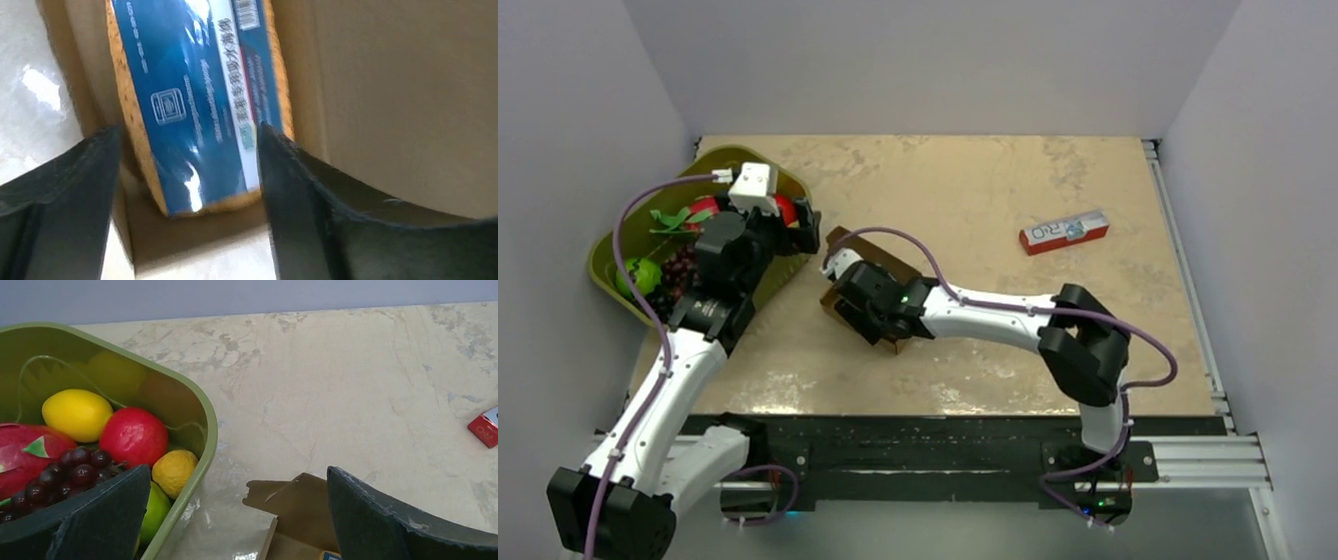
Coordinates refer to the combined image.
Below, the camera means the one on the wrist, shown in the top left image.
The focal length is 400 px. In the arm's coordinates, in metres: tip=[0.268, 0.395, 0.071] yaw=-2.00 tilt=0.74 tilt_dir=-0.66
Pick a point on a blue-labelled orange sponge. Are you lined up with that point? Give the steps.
Blue-labelled orange sponge: pixel (197, 89)
Going straight down, the gripper lands at: (177, 119)
Offset right in the image ≈ 0.008 m
Offset up in the image ≈ 0.012 m
Image right, in the arm's axes = (cos(yaw), sin(yaw)) = (cos(-2.00), sin(-2.00)) = (-0.416, -0.909)
Image up, in the arm's axes = (-sin(yaw), cos(yaw)) = (0.909, -0.416)
Move = offset right * image right + offset up * image up = 0.008 * (-0.416, -0.909) + 0.012 * (0.909, -0.416) = (0.008, -0.012) m
Target = tip + move = (0.268, 0.395) + (0.008, -0.012) = (0.276, 0.383) m
Length of the move = sqrt(0.008^2 + (-0.012)^2) = 0.014 m
Lined up (within 0.02 m)? 0.014 < 0.02, so yes
